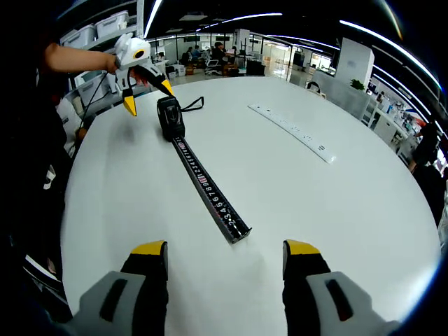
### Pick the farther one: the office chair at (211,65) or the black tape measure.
The office chair

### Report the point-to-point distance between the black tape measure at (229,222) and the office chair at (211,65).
191.1 inches

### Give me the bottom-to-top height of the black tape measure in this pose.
3.1 inches

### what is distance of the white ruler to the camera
11.6 inches

